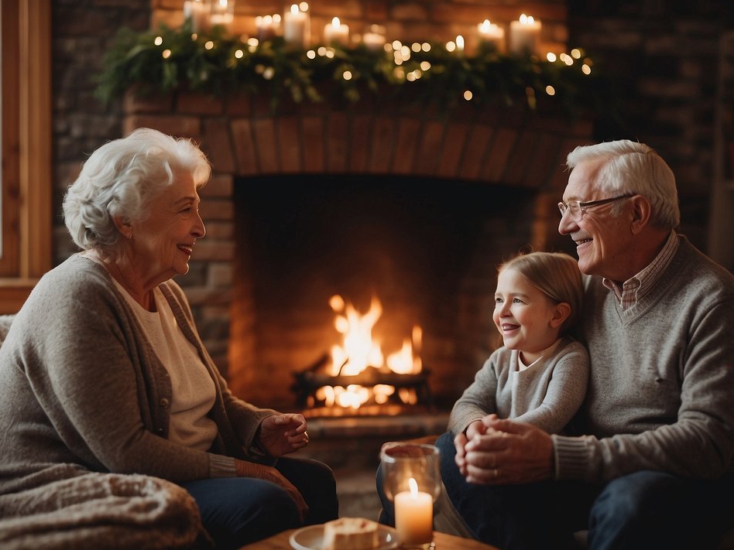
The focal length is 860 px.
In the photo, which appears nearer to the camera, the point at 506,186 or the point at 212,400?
the point at 212,400

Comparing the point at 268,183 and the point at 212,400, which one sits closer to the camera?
the point at 212,400

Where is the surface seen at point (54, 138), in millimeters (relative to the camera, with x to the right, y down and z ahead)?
(-1137, -499, 3141)

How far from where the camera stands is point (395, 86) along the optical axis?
3083 millimetres

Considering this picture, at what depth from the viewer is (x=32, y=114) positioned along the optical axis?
3.10 metres

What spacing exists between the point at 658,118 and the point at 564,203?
178 centimetres

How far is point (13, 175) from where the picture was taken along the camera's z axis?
314 centimetres

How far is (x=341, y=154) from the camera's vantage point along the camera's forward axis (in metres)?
3.12

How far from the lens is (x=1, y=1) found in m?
3.07

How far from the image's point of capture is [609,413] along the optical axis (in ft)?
6.01

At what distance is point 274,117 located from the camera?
10.00ft

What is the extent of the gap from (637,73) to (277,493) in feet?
8.24

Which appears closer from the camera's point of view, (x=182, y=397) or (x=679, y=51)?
(x=182, y=397)

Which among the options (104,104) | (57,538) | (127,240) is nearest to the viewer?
(57,538)

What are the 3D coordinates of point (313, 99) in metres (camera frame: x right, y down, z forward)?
(-0.18, -0.60, 2.95)

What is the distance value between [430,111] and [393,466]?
186 centimetres

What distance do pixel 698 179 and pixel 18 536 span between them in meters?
3.03

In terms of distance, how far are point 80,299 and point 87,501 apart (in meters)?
0.38

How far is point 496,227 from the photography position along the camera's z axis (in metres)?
3.55

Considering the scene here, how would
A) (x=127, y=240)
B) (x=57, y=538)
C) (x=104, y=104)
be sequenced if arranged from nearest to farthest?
(x=57, y=538) → (x=127, y=240) → (x=104, y=104)

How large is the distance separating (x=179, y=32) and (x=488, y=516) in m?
1.95

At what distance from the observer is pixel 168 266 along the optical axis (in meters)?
1.88

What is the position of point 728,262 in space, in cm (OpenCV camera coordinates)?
(153, -5, 364)
